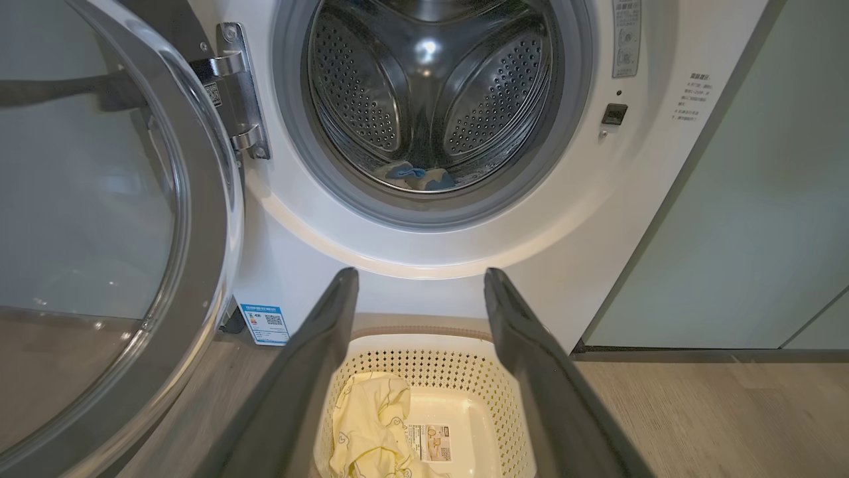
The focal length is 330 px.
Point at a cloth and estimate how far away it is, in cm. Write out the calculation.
Pixel: (405, 176)
Opposite edges: (377, 169), (454, 184)
Apparent span = sqrt((454 - 377)^2 + (184 - 169)^2) = 78 px
Real span: about 11.2 cm
Distance = focal length * real span / apparent span = 330 * 11.2 / 78 = 47.4 cm
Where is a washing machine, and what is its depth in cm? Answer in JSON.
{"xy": [432, 147], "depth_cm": 45.1}
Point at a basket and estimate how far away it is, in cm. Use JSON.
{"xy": [464, 389], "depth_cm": 56.9}
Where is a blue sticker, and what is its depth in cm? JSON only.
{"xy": [263, 316], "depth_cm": 55.2}
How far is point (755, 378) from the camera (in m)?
0.642
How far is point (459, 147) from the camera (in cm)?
44.6
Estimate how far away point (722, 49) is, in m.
0.291
